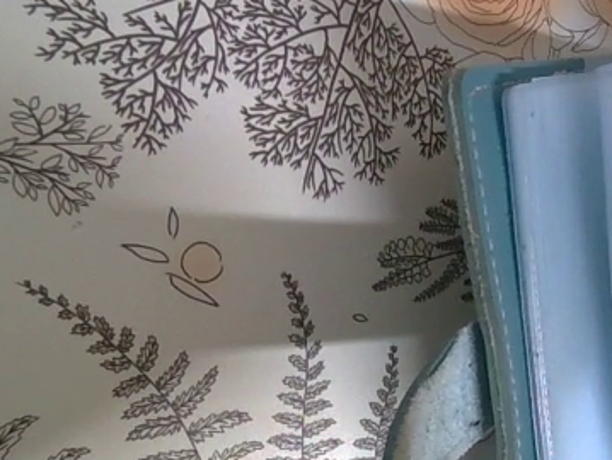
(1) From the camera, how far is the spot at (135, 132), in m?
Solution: 0.115 m
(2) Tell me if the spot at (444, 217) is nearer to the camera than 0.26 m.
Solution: yes
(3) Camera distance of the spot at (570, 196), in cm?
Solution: 11.1 cm
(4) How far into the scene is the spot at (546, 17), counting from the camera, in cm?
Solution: 15.1 cm
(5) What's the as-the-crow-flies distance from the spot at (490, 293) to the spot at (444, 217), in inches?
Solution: 1.3 in
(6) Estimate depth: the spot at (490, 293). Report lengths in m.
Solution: 0.110 m
